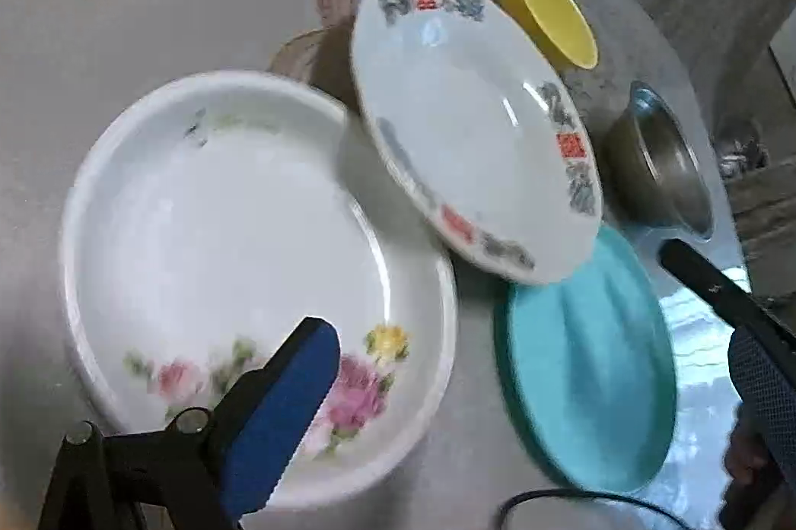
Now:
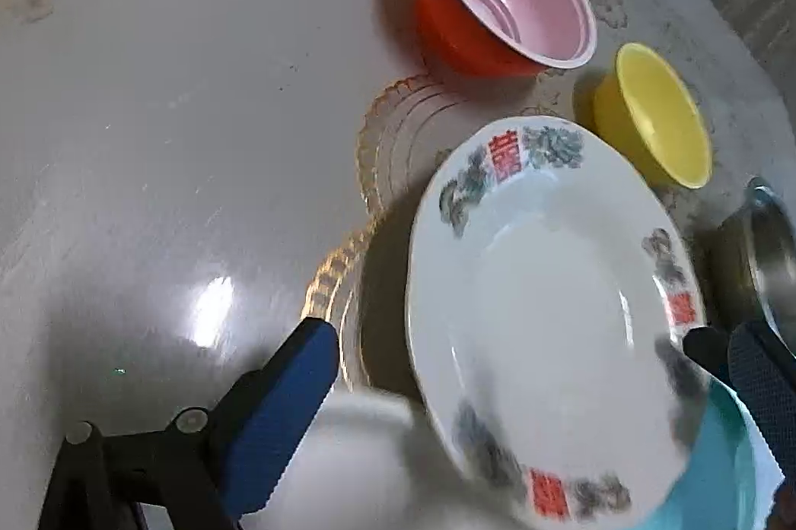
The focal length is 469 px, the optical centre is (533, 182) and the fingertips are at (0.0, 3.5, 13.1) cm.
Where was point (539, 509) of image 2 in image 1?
[446, 225]
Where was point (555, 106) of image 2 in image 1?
out of view
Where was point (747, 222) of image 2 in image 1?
[636, 120]
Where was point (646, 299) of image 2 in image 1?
[540, 132]
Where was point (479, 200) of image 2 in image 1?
[406, 13]
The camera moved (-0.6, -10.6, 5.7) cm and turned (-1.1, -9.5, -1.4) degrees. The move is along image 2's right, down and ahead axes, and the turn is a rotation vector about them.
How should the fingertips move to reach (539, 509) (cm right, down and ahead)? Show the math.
In image 1: (446, 225)
Lens distortion: too large to triangulate
Depth by eye ≈ 14.2 cm
Right of the camera ≈ 0.2 cm
Down from the camera ≈ 12.0 cm
Offset = (right, down, depth) - fingertips = (0.2, 12.0, 14.2) - (0.0, 3.5, 13.1) = (0.2, 8.5, 1.1) cm
Between the fingers? no
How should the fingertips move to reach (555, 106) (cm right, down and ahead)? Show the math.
In image 1: out of view, so can't triangulate
Depth by eye ≈ 30.1 cm
Right of the camera = (x - centre x) × depth / focal length = (555 - 533) × 30.1 / 469 = 1.4 cm
Down from the camera = (y - centre y) × depth / focal length = (106 - 182) × 30.1 / 469 = -4.9 cm
Offset = (right, down, depth) - fingertips = (1.4, -4.9, 30.1) - (0.0, 3.5, 13.1) = (1.4, -8.4, 17.0) cm
Between the fingers? no
